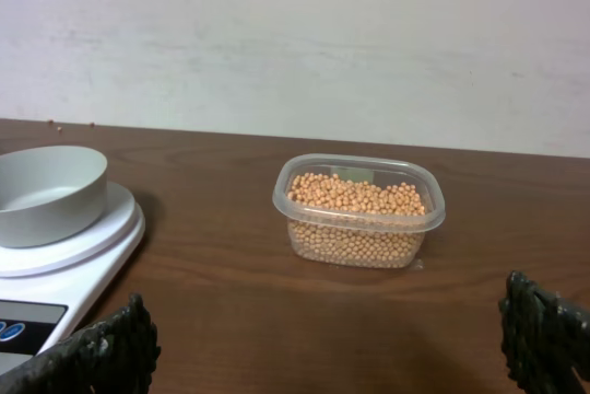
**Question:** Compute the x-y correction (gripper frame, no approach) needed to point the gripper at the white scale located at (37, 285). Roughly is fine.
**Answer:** 226 mm left / 113 mm down

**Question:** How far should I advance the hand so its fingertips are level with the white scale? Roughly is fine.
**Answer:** about 154 mm

